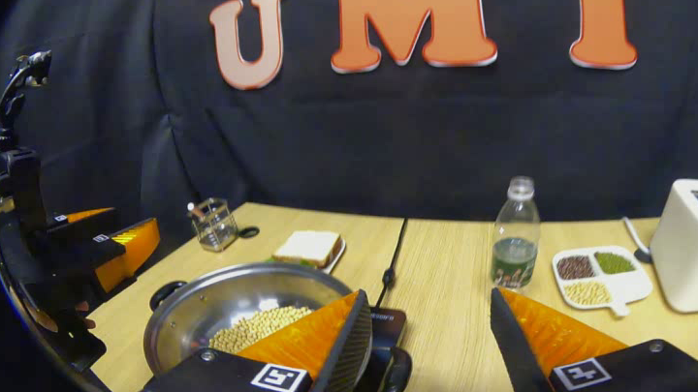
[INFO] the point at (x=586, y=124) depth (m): 0.482
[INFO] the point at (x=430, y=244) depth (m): 0.571
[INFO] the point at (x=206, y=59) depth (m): 0.663
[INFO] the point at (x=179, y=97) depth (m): 0.715
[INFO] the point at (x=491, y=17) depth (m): 0.458
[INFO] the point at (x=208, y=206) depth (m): 0.630
